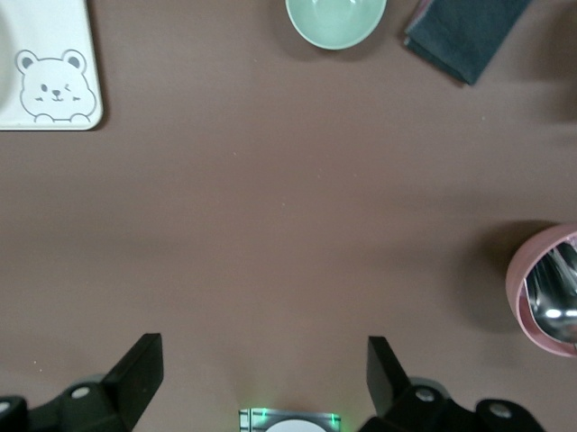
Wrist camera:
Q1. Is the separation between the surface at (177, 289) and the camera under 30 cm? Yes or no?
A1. No

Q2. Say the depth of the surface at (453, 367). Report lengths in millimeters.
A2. 612 mm

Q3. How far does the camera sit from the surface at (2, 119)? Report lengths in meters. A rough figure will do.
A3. 0.53 m

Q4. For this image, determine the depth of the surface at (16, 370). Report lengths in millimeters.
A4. 668 mm

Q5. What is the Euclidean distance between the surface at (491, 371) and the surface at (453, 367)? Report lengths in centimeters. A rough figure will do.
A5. 7 cm

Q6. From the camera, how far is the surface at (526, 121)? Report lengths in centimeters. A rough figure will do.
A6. 49 cm

